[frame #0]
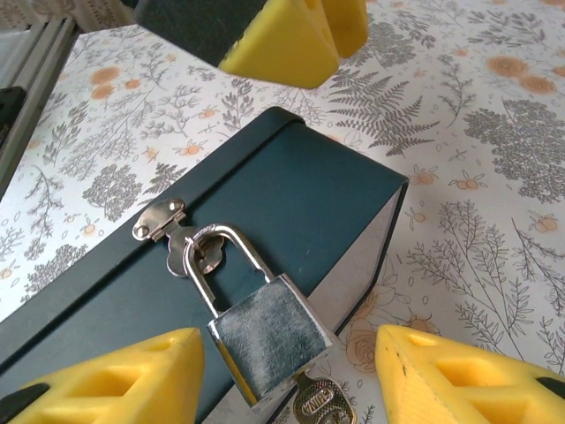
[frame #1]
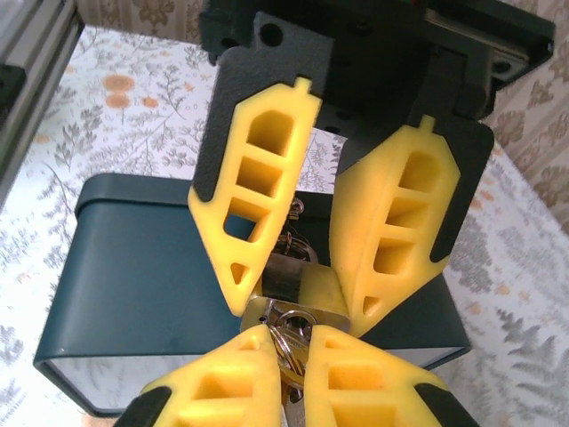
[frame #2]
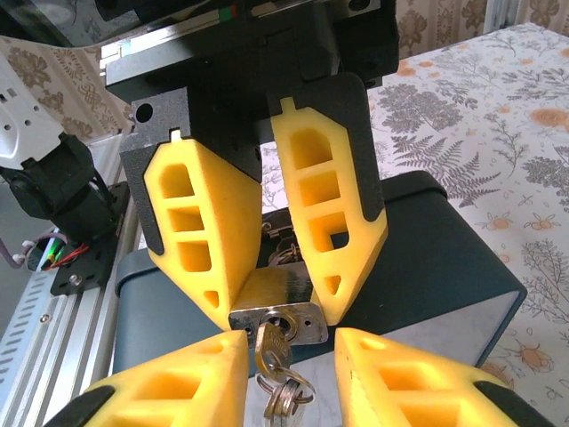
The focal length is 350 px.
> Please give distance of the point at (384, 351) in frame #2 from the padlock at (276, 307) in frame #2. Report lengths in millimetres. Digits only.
36
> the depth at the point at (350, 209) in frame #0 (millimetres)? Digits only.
134
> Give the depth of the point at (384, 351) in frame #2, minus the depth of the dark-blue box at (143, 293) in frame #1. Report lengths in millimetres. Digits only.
-45
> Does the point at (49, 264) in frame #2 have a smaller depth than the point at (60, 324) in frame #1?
No.
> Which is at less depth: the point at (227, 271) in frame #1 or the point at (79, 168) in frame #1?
point at (227, 271) in frame #1
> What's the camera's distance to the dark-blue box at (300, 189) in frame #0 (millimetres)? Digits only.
141
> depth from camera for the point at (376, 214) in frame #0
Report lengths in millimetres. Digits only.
132
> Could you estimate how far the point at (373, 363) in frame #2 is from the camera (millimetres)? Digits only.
71
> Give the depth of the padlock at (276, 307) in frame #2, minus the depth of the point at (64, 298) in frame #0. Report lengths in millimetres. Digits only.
-22
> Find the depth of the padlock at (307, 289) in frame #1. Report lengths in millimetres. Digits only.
102
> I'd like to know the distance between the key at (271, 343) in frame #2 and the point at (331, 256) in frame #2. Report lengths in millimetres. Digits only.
30
